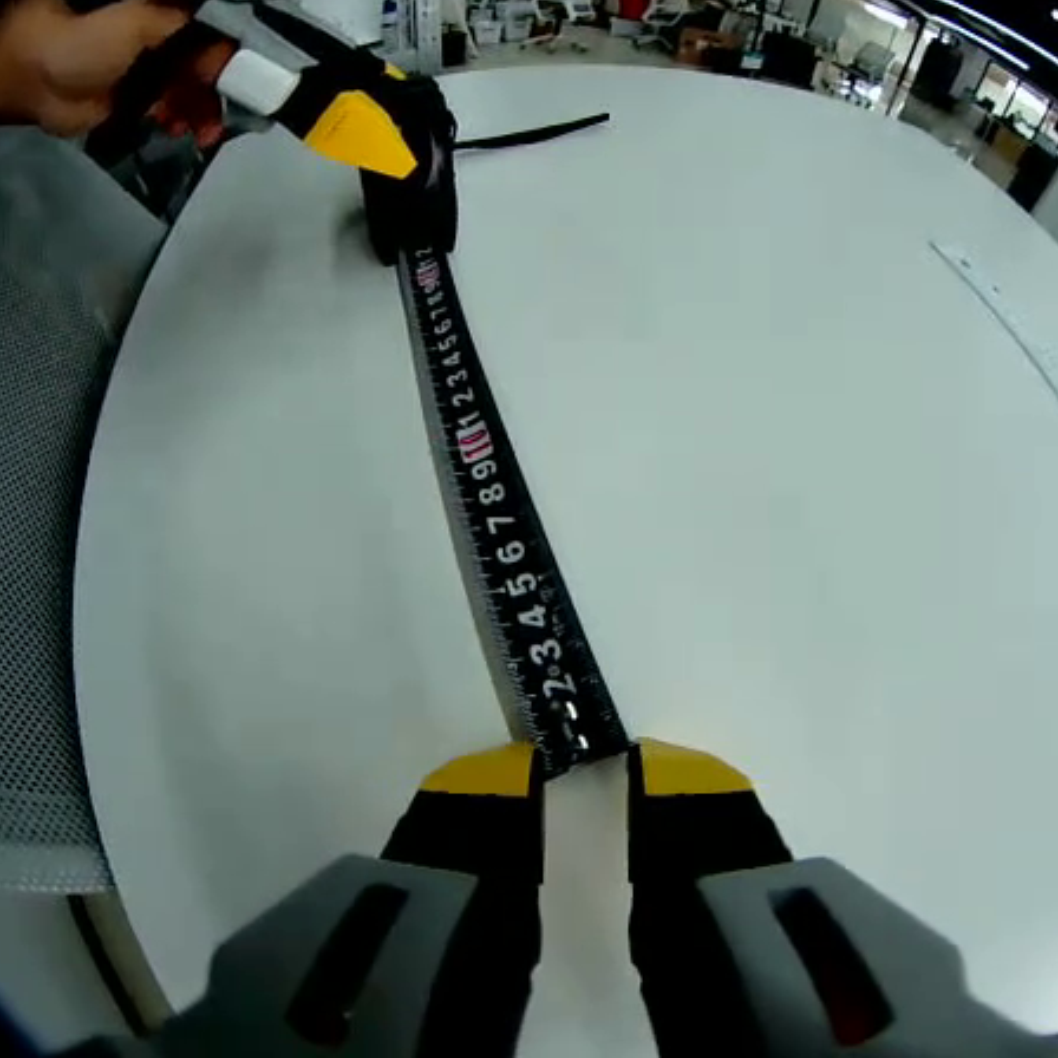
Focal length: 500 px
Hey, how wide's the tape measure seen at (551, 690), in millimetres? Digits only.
27
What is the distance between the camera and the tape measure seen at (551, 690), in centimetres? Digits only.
12.3
